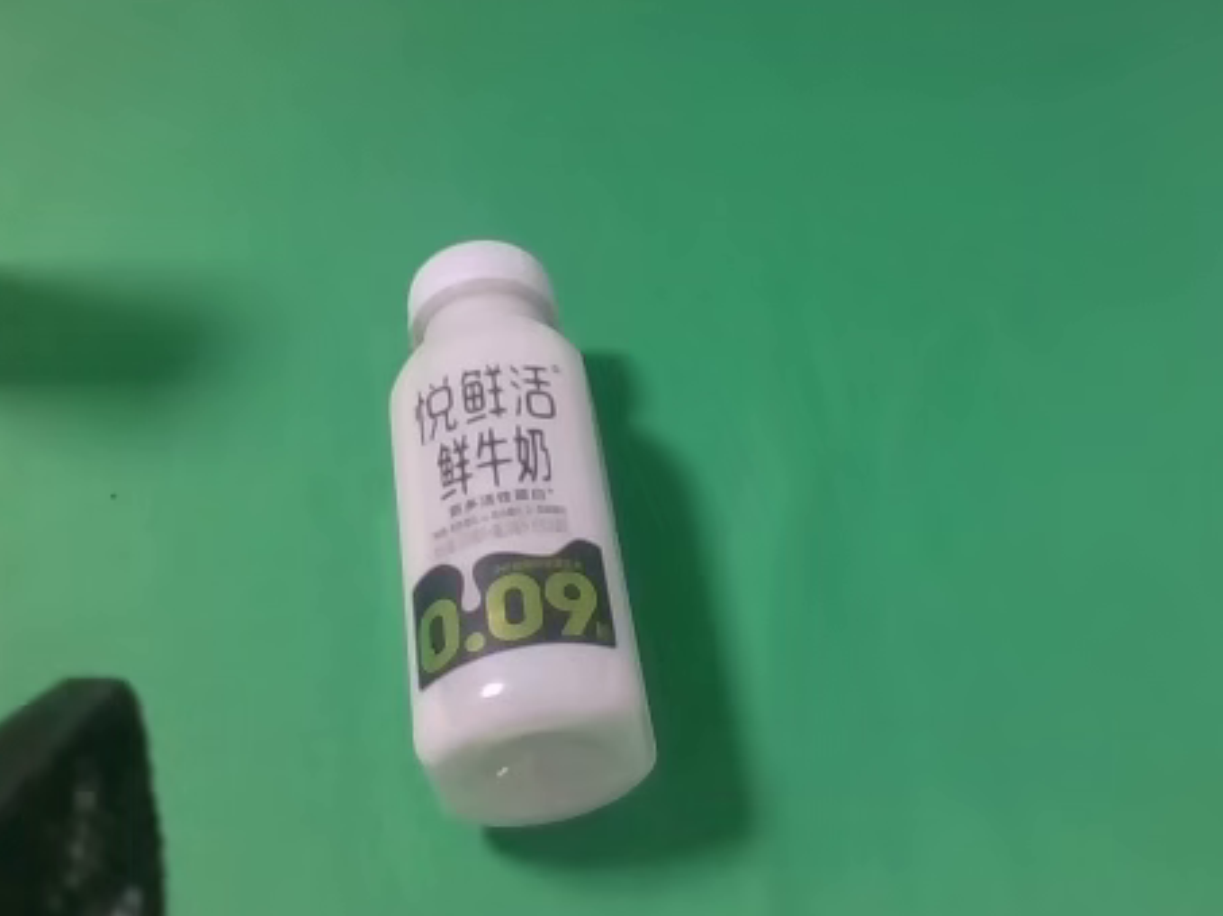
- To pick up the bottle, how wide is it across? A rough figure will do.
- About 5 centimetres
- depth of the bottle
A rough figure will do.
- About 37 centimetres
